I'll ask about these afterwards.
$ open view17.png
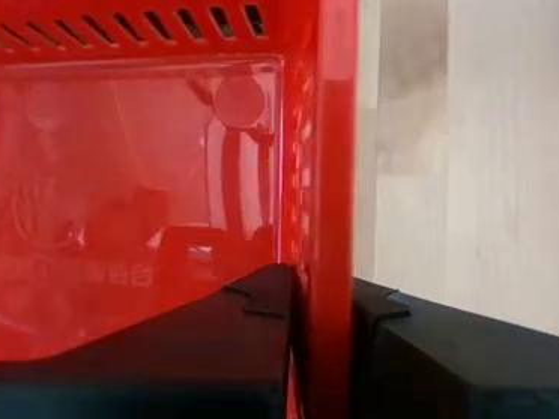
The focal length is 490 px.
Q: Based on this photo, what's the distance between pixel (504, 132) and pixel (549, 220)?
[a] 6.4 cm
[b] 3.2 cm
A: a
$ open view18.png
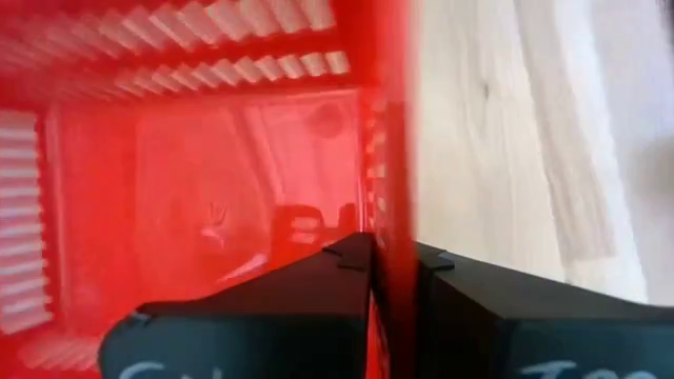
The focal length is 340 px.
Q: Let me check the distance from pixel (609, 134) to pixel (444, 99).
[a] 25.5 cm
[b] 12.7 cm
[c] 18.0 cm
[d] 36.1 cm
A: b
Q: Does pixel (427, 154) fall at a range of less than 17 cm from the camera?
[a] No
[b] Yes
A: a
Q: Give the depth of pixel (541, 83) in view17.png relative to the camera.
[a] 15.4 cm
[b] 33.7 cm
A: b
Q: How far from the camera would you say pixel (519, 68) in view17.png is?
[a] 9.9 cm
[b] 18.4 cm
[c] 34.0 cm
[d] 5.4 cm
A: c
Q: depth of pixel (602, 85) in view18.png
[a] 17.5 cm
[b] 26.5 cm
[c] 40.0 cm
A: b
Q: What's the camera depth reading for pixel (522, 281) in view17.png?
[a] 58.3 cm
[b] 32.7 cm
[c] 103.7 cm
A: b
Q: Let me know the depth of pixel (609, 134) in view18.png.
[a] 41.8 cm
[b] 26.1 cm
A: b
